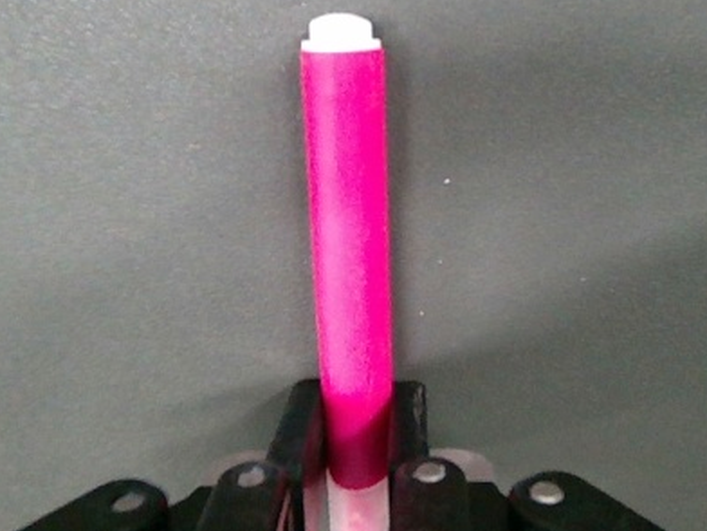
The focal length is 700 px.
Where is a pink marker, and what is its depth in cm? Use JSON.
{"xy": [345, 73], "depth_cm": 12.3}
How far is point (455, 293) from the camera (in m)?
0.154
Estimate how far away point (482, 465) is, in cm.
16.0
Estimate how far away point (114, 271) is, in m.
0.151
